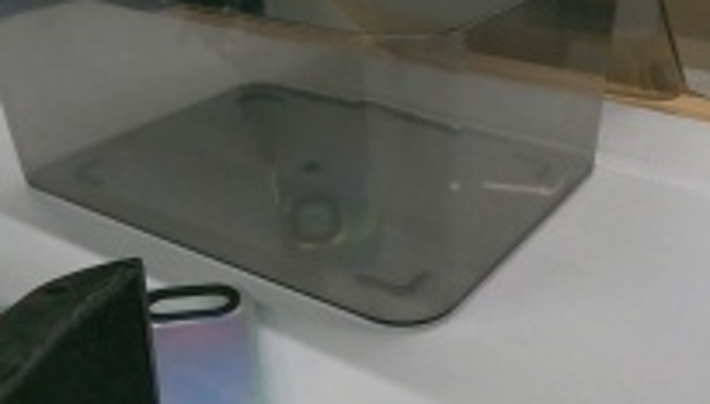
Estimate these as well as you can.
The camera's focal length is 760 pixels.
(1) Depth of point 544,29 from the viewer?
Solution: 25.3 cm
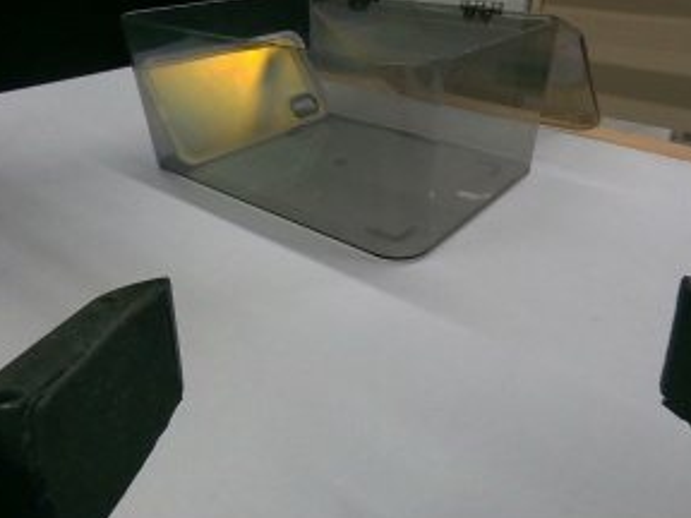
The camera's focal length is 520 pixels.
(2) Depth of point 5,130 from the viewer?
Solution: 44.9 cm
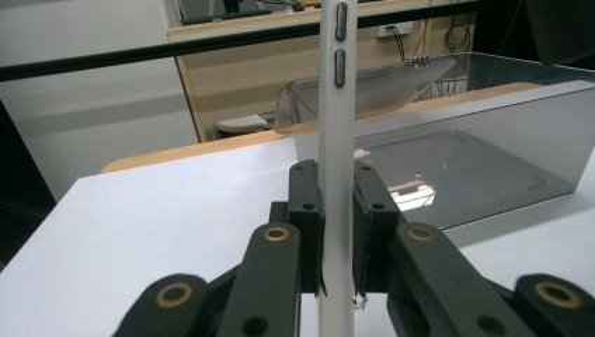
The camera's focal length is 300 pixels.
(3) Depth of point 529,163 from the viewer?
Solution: 23.3 cm
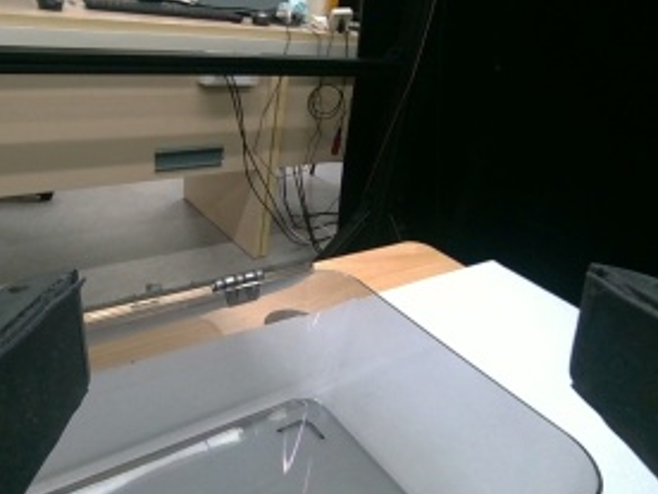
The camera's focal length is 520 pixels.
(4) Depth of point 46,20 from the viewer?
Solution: 105.5 cm
